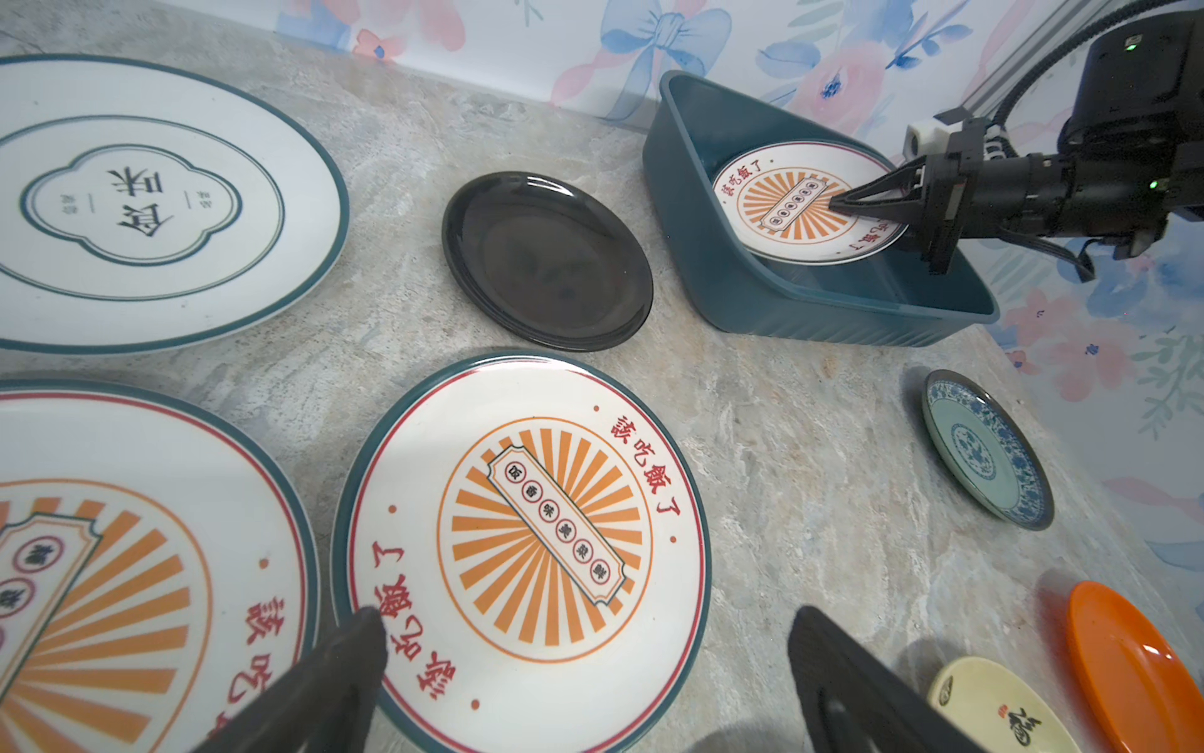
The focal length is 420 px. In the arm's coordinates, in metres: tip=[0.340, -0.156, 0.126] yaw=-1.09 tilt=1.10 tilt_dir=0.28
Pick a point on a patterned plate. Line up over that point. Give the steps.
Patterned plate: at (520, 524)
Going straight down, the gripper lands at: (499, 652)
Offset right in the picture ~ 0.004 m
Offset up in the picture ~ 0.051 m
Picture right, in the arm's axes = (cos(yaw), sin(yaw)) = (cos(-1.09), sin(-1.09)) = (0.462, -0.887)
Picture up, in the arm's axes = (-sin(yaw), cos(yaw)) = (0.887, 0.462)
Move = offset right * picture right + offset up * picture up = 0.004 * (0.462, -0.887) + 0.051 * (0.887, 0.462) = (0.047, 0.020) m
Target = tip + move = (0.340, -0.156) + (0.047, 0.020) = (0.387, -0.136) m
Length of the move = sqrt(0.047**2 + 0.020**2) = 0.051 m
Lined up before the move (within 0.02 m)? 0.051 >= 0.02, so no
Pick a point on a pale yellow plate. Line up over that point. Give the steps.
Pale yellow plate: at (980, 696)
Going straight down, the gripper lands at: (499, 652)
Offset right in the picture ~ 0.316 m
Offset up in the picture ~ -0.017 m
Picture right, in the arm's axes = (cos(yaw), sin(yaw)) = (cos(-1.09), sin(-1.09)) = (0.462, -0.887)
Picture up, in the arm's axes = (-sin(yaw), cos(yaw)) = (0.887, 0.462)
Move = offset right * picture right + offset up * picture up = 0.316 * (0.462, -0.887) + (-0.017) * (0.887, 0.462) = (0.131, -0.288) m
Target = tip + move = (0.340, -0.156) + (0.131, -0.288) = (0.471, -0.444) m
Length of the move = sqrt(0.131**2 + (-0.288)**2) = 0.316 m
Lined up before the move (within 0.02 m)? 0.316 >= 0.02, so no
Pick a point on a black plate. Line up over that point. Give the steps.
Black plate: at (549, 262)
Going straight down, the gripper lands at: (499, 652)
Offset right in the picture ~ 0.006 m
Offset up in the picture ~ 0.224 m
Picture right, in the arm's axes = (cos(yaw), sin(yaw)) = (cos(-1.09), sin(-1.09)) = (0.462, -0.887)
Picture up, in the arm's axes = (-sin(yaw), cos(yaw)) = (0.887, 0.462)
Move = offset right * picture right + offset up * picture up = 0.006 * (0.462, -0.887) + 0.224 * (0.887, 0.462) = (0.201, 0.098) m
Target = tip + move = (0.340, -0.156) + (0.201, 0.098) = (0.541, -0.058) m
Length of the move = sqrt(0.201**2 + 0.098**2) = 0.224 m
Lined up before the move (within 0.02 m)? 0.224 >= 0.02, so no
